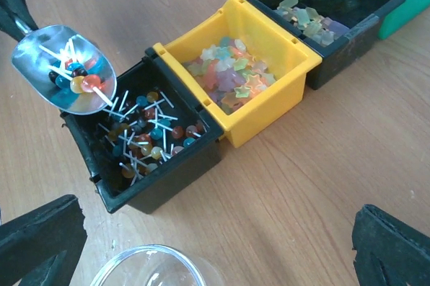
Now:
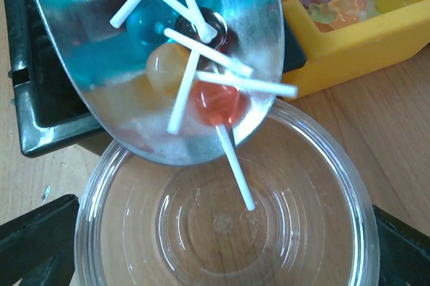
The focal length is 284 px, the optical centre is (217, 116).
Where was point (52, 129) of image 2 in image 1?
[118, 197]
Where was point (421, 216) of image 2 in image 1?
[329, 190]
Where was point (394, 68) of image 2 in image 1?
[294, 109]
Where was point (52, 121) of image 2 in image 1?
[116, 194]
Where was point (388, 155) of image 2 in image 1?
[303, 161]
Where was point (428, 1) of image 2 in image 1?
[274, 84]
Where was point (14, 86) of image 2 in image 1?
[95, 183]
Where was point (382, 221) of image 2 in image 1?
on the gripper
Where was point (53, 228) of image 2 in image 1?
on the gripper
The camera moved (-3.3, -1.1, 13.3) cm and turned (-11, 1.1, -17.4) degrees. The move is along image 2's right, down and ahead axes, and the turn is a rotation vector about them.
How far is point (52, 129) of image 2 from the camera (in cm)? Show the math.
Same point in image 1: (118, 197)
Lens distortion: small
With the camera's turn undone = (118, 197) rotated by (11, -1.1, 17.4) degrees = (103, 109)
Shift in x = 103 - 52 = 51 px
Pixels from centre = 103 - 217 = -114 px
Depth = (focal length * move right - pixels from centre * move ahead) / shift = (284 * (-3.3) - (-114) * 13.3) / 51 = (-937.2 - (-1516.2)) / 51 = 579 / 51 = 11.4 cm
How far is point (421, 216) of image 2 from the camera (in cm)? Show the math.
Same point in image 1: (329, 190)
Lens distortion: small
With the camera's turn undone = (329, 190) rotated by (11, -1.1, 17.4) degrees = (301, 162)
Shift in x = 301 - 421 = -120 px
Pixels from centre = 301 - 217 = 84 px
Depth = (focal length * move right - pixels from centre * move ahead) / shift = (284 * (-3.3) - 84 * 13.3) / (-120) = (-937.2 - 1117.2) / (-120) = -2054.4 / (-120) = 17.1 cm
